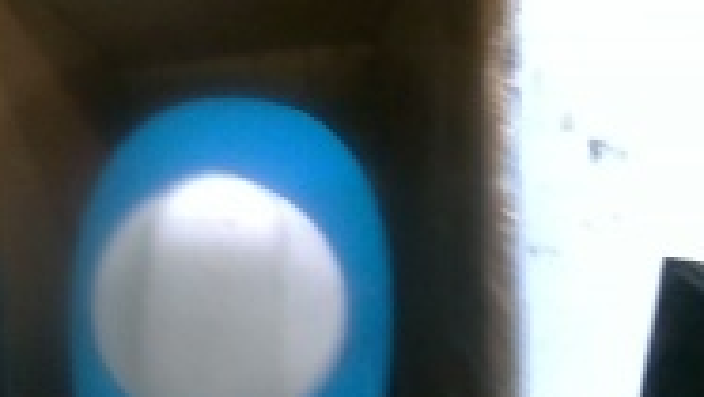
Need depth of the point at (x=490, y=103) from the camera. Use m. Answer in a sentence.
It's 0.139 meters away.
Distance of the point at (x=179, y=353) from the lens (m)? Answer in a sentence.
Its depth is about 0.102 meters.
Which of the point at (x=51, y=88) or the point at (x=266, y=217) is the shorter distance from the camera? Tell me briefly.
The point at (x=266, y=217), by the look of it.
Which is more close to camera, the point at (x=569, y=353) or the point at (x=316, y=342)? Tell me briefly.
The point at (x=316, y=342), by the look of it.
